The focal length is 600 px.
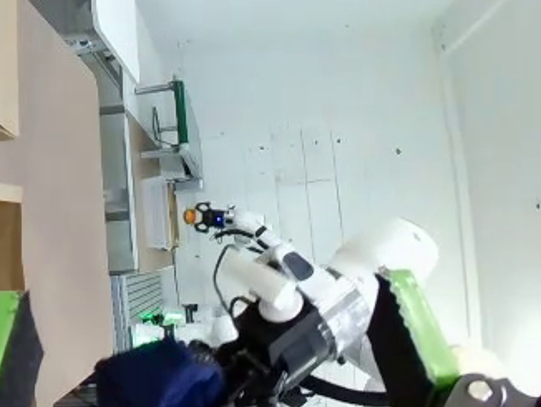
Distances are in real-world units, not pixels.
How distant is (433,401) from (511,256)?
9.561 feet

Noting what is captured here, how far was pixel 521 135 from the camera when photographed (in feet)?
8.56

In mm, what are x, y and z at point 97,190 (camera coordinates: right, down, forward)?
(-342, -24, 1159)

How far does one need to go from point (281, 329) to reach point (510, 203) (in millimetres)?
2506

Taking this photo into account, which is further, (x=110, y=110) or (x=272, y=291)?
(x=110, y=110)

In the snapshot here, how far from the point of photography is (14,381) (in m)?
0.11

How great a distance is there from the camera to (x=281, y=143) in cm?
323.6

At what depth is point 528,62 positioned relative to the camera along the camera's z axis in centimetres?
249.6

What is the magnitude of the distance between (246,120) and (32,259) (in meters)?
2.56

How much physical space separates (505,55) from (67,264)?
7.922ft

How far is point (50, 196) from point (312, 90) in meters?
2.57

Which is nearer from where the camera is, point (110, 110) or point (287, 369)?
point (287, 369)

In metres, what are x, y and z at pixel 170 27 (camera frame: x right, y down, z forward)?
(-0.564, -1.008, 3.316)

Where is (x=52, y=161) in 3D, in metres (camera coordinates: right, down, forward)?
(-0.336, -0.061, 0.888)

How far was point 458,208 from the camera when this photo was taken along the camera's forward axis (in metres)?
3.24

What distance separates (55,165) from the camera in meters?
0.90

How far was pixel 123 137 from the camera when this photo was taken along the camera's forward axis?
8.877ft

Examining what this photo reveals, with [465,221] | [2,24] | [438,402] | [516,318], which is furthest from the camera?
[465,221]

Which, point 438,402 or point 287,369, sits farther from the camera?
point 287,369

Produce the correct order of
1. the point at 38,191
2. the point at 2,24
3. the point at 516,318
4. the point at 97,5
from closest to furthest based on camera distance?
the point at 2,24, the point at 38,191, the point at 97,5, the point at 516,318

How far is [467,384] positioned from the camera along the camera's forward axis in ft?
0.34

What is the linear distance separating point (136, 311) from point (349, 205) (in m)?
1.24

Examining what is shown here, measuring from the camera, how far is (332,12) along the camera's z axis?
10.568ft
